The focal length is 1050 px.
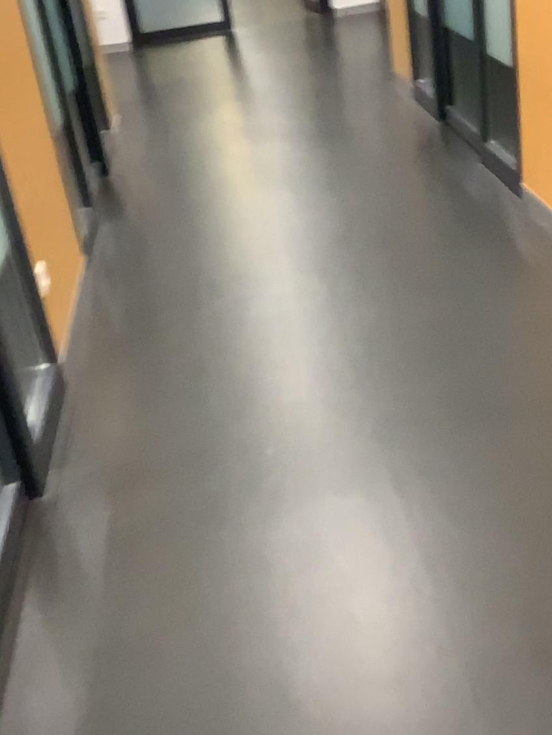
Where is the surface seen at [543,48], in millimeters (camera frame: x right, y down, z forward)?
(899, -1072, 3486)

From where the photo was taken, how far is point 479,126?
4.80 metres

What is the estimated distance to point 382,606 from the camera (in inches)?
84.1

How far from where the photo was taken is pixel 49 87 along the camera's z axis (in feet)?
12.4

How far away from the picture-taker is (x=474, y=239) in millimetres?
3948

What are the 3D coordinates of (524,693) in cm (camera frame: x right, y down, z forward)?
(44, 58, 185)

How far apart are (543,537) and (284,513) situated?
24.2 inches

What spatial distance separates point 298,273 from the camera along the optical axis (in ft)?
12.8

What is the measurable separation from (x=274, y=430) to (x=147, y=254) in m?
1.69

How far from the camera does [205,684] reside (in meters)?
2.02

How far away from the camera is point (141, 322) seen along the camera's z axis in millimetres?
3707

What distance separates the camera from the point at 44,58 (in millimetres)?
3795

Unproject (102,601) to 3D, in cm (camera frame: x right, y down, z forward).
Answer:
(-38, 51, 230)

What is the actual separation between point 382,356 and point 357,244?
1.02 metres

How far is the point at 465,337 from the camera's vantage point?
320 centimetres

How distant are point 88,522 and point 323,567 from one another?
648 mm
